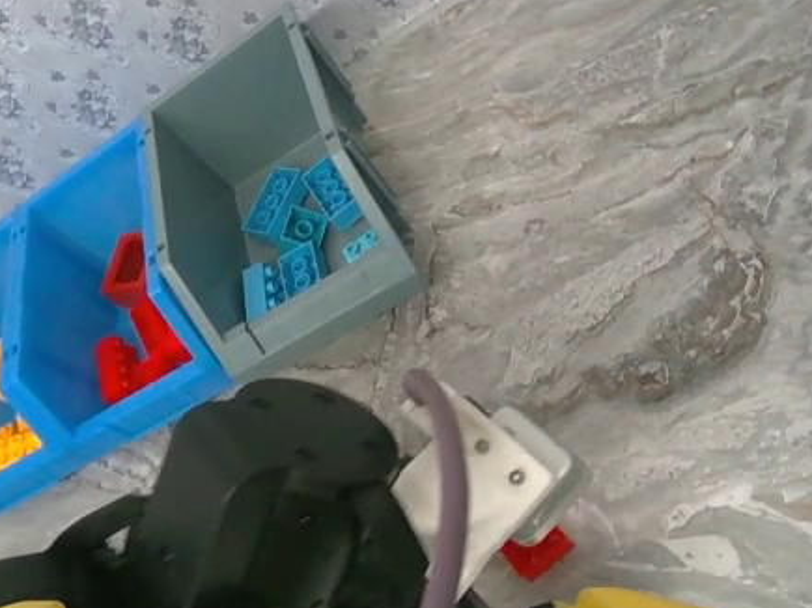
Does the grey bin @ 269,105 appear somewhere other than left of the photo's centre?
No
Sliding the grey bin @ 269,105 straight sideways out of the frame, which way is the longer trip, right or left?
Right
